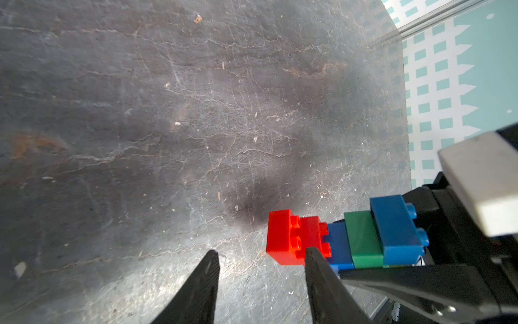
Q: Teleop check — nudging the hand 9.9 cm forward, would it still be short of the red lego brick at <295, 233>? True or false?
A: false
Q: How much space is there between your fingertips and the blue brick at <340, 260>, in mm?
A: approx 80 mm
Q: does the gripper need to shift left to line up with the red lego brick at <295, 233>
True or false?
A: false
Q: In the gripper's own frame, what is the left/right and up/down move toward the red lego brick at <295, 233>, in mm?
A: right: 29 mm / down: 29 mm
